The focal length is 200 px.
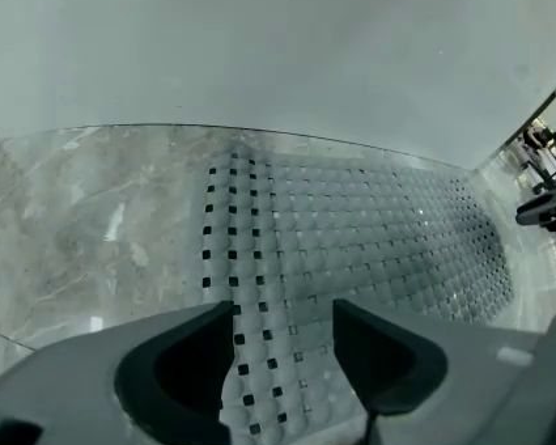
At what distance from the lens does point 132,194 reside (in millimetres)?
235

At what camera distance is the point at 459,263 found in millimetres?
293

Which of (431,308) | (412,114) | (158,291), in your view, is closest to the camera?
(158,291)

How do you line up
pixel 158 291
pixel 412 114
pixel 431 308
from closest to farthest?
pixel 158 291 < pixel 431 308 < pixel 412 114

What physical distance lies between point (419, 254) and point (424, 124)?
0.278 metres

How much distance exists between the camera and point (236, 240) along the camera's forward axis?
229 millimetres

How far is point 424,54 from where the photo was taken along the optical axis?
200mm

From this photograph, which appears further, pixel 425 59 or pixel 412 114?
pixel 412 114

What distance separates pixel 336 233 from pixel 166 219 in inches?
8.82

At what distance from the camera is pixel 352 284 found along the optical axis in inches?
9.35

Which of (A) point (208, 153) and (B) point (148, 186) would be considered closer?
(B) point (148, 186)

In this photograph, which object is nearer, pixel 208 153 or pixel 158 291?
pixel 158 291

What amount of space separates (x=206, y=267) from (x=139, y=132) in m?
0.265

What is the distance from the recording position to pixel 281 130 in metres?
0.338

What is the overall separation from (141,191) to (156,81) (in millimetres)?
165

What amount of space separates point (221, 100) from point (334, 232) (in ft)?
0.871

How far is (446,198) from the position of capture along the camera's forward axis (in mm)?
372

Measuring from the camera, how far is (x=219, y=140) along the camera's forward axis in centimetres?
30.5

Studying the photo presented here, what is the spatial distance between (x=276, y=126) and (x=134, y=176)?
24.6 centimetres

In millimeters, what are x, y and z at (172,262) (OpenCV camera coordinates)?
(-121, 47, 212)

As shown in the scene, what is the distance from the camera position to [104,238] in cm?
20.4

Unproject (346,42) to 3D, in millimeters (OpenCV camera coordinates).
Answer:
(91, -244, 200)

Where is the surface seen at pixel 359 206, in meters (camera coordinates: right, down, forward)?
(0.129, -0.025, 0.299)
